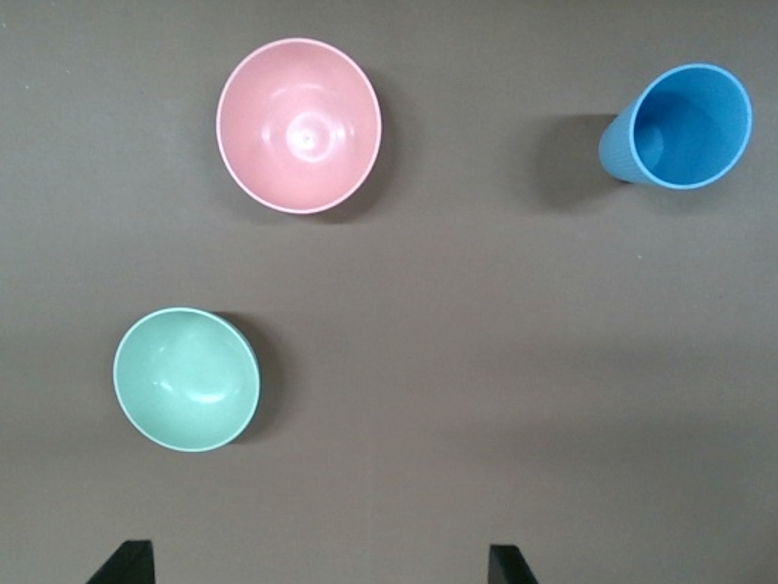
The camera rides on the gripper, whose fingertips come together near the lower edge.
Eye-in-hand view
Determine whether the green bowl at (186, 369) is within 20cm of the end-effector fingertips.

no

